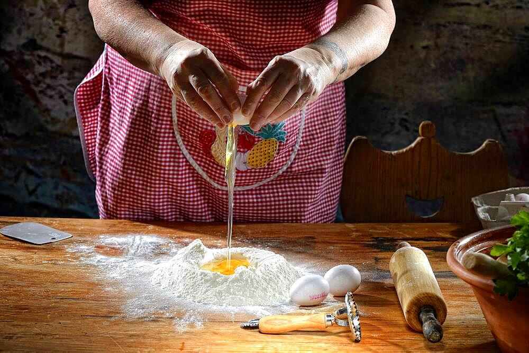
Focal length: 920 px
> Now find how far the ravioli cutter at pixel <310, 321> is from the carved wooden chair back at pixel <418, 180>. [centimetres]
roughly 71.1 cm
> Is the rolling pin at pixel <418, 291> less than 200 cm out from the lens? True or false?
True.
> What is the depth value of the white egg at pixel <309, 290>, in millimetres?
It's 1327 mm away.
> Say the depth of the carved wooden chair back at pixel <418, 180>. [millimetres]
Roughly 1883 mm from the viewpoint.
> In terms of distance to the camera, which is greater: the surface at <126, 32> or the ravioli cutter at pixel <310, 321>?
Farther: the surface at <126, 32>
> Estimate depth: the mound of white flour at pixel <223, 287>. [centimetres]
Maybe 135.7 cm.
